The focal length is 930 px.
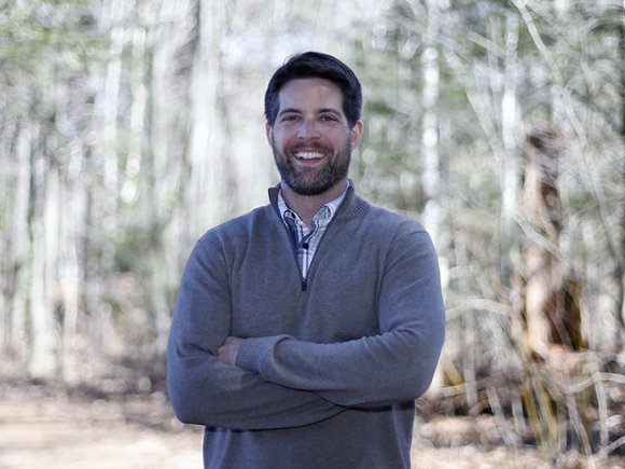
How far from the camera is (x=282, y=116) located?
2.41 metres

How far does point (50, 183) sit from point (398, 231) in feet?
51.5

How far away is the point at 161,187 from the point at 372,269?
14688 mm

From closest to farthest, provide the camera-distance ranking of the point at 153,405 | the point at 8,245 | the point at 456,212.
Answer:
the point at 456,212 < the point at 153,405 < the point at 8,245

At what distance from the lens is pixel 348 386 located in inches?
87.8

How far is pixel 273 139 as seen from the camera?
96.8 inches

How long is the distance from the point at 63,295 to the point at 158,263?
16.8 ft

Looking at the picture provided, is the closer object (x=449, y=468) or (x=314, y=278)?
(x=314, y=278)

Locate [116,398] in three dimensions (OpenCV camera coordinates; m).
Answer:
(-3.20, 2.68, 15.16)

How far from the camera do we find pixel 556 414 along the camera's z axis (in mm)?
8718

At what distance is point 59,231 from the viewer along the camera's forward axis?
64.1 feet

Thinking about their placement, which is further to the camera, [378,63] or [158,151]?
[158,151]

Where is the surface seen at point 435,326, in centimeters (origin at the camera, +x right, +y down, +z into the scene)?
(31, 23, 233)

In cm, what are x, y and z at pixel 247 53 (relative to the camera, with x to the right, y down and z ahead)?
(-155, -430, 2201)

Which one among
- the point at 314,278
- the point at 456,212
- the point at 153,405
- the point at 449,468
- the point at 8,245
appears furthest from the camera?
the point at 8,245

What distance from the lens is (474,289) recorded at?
37.5 feet

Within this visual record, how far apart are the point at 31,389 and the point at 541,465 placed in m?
10.3

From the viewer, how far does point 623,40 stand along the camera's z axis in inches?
318

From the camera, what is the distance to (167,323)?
14.6 meters

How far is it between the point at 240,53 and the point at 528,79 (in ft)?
38.9

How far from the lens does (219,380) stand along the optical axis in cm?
236

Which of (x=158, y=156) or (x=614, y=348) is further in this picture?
(x=158, y=156)

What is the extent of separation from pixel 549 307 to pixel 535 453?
2752mm
